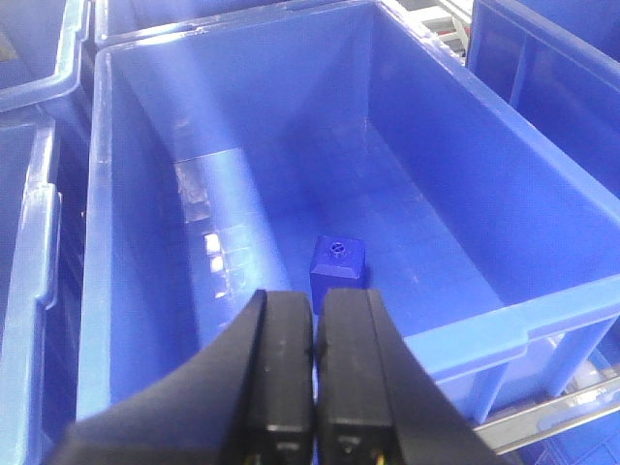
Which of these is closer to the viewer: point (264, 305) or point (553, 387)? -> Point (264, 305)
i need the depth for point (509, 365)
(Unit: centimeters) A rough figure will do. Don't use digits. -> Twenty-nine centimetres
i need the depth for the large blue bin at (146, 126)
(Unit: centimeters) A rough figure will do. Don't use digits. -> Fifty-nine centimetres
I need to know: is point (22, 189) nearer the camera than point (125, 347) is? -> No
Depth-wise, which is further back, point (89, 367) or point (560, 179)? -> Point (560, 179)
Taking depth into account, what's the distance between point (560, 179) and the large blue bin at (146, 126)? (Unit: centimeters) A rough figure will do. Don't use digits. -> Forty-six centimetres
